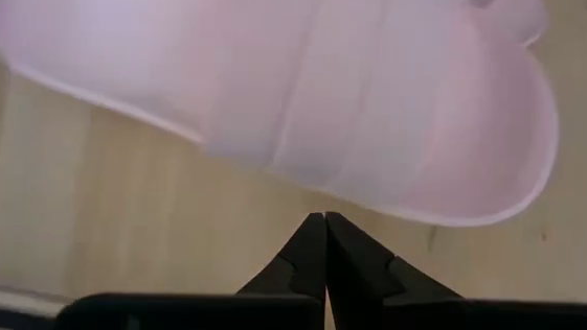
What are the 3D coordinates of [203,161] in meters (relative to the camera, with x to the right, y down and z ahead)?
(-0.088, -0.003, 0.327)

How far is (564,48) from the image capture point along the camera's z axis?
29.7 centimetres

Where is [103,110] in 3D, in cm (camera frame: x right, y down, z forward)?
(-19.5, -5.6, 34.0)

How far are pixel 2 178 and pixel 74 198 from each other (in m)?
0.086

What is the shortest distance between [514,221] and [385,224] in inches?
4.27

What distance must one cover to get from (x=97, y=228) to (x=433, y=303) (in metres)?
0.366

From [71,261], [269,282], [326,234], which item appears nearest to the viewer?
[269,282]

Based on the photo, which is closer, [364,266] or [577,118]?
[364,266]

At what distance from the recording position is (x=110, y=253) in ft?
1.081

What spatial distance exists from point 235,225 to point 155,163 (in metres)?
0.102

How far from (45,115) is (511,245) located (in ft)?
1.528

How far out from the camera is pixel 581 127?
292 millimetres

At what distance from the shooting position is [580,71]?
29.5cm

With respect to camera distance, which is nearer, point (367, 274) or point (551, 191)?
point (367, 274)

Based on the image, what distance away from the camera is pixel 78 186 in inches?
13.27

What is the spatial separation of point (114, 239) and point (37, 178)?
108 millimetres

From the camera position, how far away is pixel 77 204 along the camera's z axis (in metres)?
0.336

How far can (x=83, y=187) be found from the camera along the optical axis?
13.25 inches

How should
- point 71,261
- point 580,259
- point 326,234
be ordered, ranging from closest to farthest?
point 326,234, point 580,259, point 71,261

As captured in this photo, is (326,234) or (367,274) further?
(326,234)

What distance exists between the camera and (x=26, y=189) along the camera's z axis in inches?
13.44

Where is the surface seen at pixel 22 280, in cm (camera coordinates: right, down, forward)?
(-28.0, 11.9, 33.6)

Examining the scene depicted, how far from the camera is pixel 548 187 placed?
292 mm
